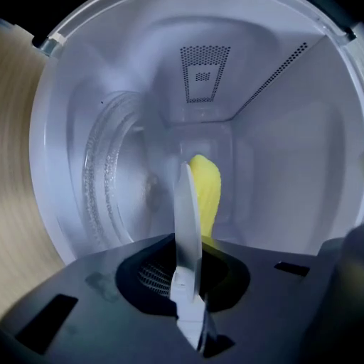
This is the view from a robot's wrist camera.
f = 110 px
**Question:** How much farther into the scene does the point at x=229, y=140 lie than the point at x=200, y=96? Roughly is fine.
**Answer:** 10 centimetres

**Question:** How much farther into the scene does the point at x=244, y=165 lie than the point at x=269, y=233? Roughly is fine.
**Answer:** 7 centimetres

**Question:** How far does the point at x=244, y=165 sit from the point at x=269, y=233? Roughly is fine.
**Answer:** 15 centimetres

